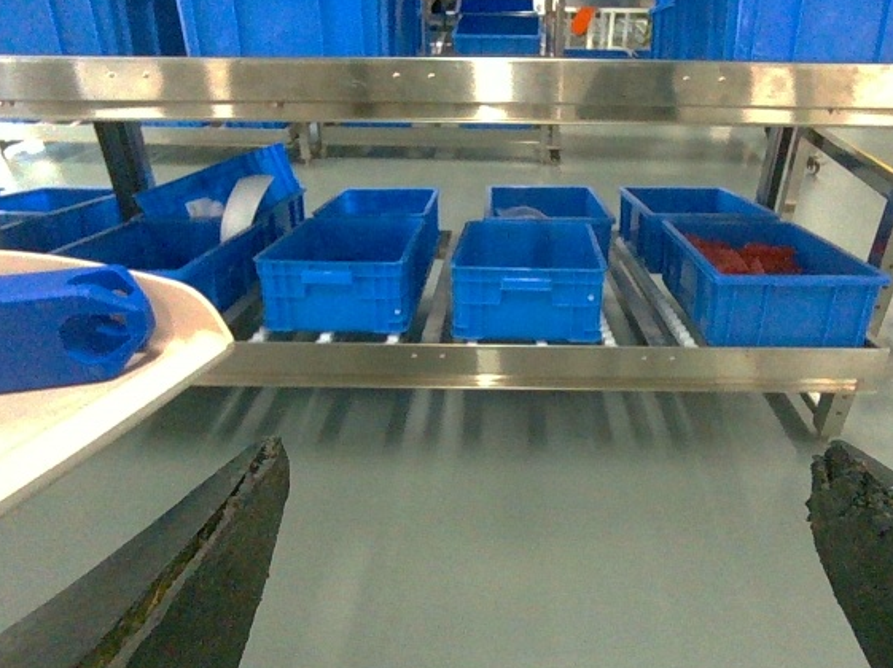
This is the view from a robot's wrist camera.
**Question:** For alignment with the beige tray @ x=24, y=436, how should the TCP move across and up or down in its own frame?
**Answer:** 19.9 cm to the left, 10.0 cm down

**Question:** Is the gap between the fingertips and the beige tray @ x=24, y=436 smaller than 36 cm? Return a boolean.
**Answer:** true

